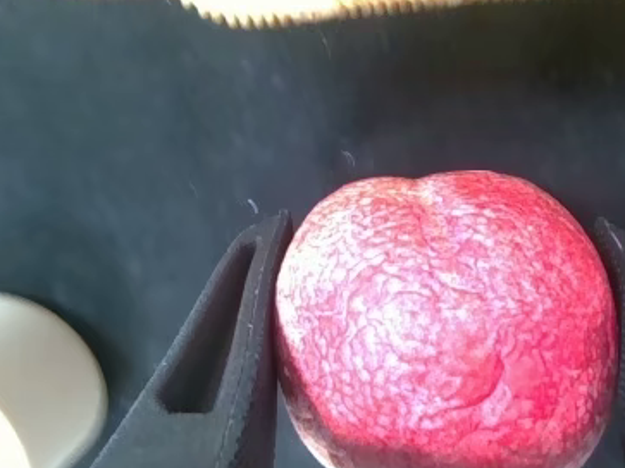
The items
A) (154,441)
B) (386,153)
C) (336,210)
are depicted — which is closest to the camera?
(154,441)

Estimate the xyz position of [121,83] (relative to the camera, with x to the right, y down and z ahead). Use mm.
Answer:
(-43, -35, 140)

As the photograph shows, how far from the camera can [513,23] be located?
116mm

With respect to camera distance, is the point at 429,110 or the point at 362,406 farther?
the point at 429,110

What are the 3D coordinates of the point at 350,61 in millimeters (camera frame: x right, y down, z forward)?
(9, -38, 126)

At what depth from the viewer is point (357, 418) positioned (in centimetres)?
8.9

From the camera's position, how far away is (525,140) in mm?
122

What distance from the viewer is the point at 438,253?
0.090 m

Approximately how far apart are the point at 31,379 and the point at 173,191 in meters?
0.056

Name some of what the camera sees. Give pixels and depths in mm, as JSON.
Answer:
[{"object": "red apple", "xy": [445, 362], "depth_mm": 83}]

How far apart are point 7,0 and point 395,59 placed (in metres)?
0.088

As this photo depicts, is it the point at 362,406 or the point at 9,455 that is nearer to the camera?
the point at 362,406

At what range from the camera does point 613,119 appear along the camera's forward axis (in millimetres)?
116

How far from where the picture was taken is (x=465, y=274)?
3.44 inches

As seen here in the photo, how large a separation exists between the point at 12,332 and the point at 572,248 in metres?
0.136

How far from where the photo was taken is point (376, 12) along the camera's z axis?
122 mm

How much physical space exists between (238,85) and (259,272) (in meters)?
0.048

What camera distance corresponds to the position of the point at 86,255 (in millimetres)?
156
